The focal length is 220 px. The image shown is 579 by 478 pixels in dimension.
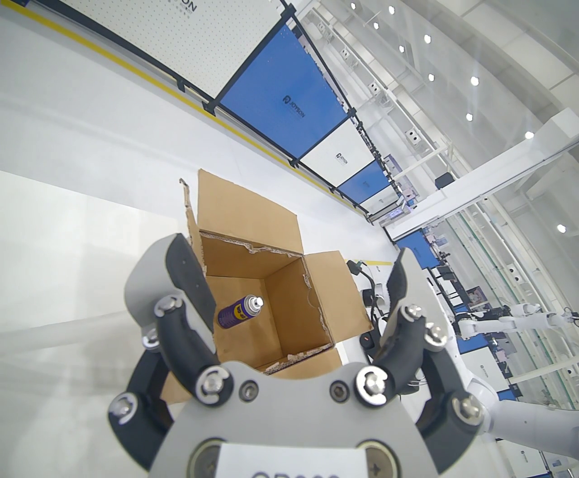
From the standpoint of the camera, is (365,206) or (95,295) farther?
(365,206)

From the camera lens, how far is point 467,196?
15.812 feet

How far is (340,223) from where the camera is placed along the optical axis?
3.84 m

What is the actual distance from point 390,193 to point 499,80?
3.05 metres

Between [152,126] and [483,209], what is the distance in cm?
740.8

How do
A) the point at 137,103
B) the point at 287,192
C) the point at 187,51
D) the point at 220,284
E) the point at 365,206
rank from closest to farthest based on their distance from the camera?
the point at 220,284, the point at 137,103, the point at 187,51, the point at 287,192, the point at 365,206

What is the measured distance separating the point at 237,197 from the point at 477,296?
710.5cm

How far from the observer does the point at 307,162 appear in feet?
11.13

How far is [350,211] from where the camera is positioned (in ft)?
15.45

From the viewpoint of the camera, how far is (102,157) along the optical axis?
1084 millimetres

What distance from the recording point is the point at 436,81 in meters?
5.19

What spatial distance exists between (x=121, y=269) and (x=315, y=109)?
2.84 meters

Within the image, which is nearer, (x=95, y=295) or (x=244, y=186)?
(x=95, y=295)

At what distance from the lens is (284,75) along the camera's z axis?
84.53 inches

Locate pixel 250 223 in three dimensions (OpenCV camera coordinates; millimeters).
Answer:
(-90, -32, 453)

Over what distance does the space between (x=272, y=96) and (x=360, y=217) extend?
351.0cm

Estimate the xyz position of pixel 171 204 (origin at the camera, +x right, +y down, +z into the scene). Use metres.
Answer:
(-0.748, -0.209, 1.295)

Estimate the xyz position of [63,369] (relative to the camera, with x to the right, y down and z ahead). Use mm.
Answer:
(-304, 171, 257)

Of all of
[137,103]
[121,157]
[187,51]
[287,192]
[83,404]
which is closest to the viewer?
[83,404]

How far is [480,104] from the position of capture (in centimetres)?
455.8

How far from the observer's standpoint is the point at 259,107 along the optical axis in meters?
2.38

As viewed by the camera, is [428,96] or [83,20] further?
[428,96]

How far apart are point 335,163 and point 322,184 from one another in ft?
1.85
